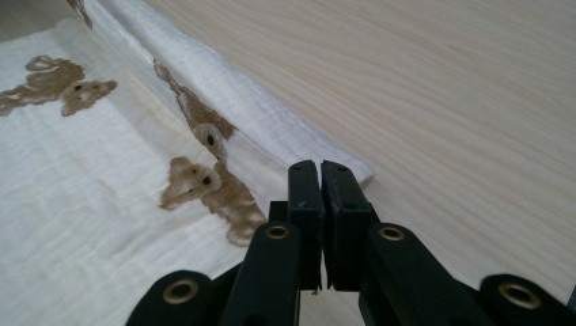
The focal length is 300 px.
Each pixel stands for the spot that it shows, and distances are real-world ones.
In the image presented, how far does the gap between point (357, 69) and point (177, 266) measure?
0.180 meters

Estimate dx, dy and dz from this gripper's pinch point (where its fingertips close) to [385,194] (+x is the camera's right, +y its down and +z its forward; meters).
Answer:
(0.047, 0.012, 0.057)

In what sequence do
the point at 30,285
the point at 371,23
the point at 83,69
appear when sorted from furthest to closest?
1. the point at 371,23
2. the point at 83,69
3. the point at 30,285

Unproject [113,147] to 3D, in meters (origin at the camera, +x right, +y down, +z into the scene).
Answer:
(-0.111, -0.010, 0.188)

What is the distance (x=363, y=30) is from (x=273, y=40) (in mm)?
76

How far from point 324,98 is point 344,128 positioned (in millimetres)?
29

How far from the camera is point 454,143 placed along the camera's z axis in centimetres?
18.7

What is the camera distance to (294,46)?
23.7 cm

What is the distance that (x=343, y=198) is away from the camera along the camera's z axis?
7.7cm

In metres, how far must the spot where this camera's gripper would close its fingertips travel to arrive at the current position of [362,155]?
0.081

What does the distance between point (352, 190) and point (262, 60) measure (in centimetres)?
17.5

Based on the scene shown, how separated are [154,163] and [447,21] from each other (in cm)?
26.3

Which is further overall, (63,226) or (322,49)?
(322,49)

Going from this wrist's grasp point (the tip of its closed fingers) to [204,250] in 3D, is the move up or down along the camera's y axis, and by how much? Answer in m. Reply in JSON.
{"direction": "down", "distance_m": 0.039}

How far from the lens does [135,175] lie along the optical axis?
17.7cm

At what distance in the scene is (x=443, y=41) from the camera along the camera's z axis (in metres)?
0.240

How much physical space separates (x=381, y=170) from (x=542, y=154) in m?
0.103

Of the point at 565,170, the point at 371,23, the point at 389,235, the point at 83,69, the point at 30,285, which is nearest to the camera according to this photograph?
the point at 389,235

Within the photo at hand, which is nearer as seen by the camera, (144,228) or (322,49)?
(144,228)

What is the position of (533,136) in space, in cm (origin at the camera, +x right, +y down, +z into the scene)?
(15.9, -1.7, 18.9)

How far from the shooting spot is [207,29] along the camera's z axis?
25.0 centimetres

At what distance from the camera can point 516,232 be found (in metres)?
0.157

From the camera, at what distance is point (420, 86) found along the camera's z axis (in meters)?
0.214

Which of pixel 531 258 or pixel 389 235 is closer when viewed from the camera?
pixel 389 235

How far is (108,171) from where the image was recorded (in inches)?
7.03

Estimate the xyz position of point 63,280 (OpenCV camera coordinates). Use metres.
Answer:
(-0.112, 0.059, 0.146)

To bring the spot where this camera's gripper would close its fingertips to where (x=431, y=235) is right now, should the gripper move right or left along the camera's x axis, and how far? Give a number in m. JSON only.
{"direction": "right", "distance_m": 0.068}
